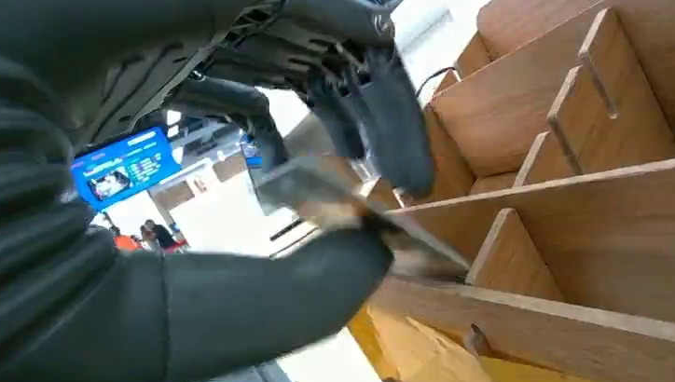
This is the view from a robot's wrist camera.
**Question:** From the camera, how far is the spot at x=512, y=285?
**Answer:** Around 9.8 cm.

**Question:** Depth check: which is nearer the camera, the spot at x=525, y=311 or the spot at x=305, y=363?
**Answer:** The spot at x=525, y=311.

**Question:** What distance separates the spot at x=235, y=197 from the spot at x=529, y=230?
**Answer:** Around 160.0 cm.

**Question:** What margin of depth does the spot at x=463, y=177 have over the spot at x=489, y=353?
**Answer:** Around 11.9 cm.

**Question:** Quick one: depth of the spot at x=529, y=230?
**Answer:** Around 10.1 cm.

**Question:** Length of the straight line joining the spot at x=512, y=285 and the spot at x=305, y=363?
**Answer:** Around 19.9 cm.

**Question:** Give me the direct distance from the spot at x=463, y=177 to the spot at x=525, y=311.
**Answer:** Around 14.6 cm.

